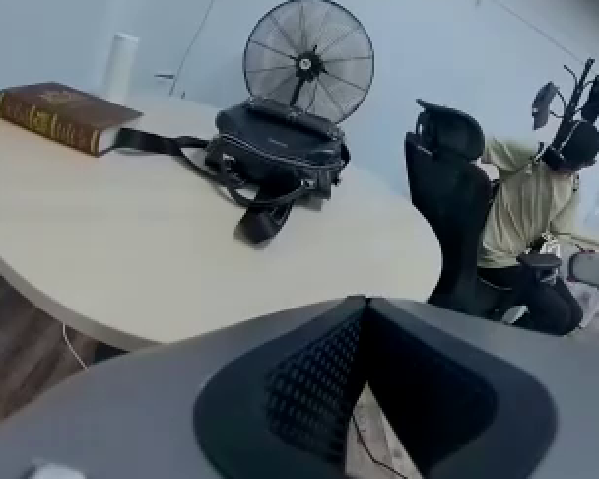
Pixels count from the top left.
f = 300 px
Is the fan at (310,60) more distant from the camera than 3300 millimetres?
no
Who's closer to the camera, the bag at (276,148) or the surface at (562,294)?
bag at (276,148)
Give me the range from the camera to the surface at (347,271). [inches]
15.7
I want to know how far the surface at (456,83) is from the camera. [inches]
68.2
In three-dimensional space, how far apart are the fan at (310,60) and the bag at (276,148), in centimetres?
127.9
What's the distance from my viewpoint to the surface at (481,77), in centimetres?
170.0
